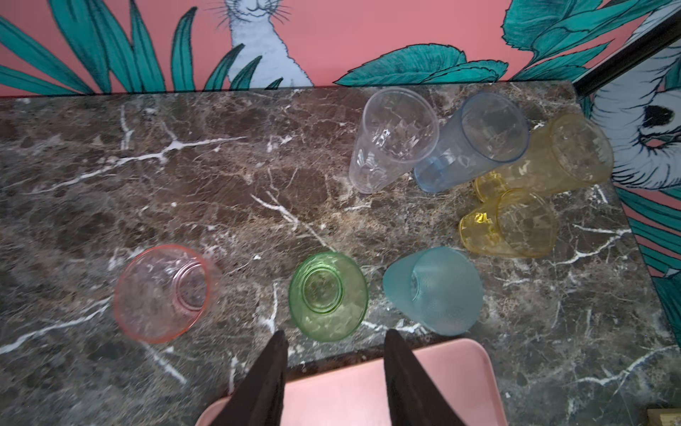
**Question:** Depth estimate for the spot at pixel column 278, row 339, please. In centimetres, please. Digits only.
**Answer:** 8.7

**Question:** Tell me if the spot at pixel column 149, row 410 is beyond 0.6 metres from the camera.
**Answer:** No.

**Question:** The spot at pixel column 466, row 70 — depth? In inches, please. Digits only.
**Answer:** 17.7

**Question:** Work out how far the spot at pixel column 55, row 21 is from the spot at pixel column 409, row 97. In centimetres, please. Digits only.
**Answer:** 41.3

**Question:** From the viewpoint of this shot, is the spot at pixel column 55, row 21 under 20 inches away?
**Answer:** Yes.

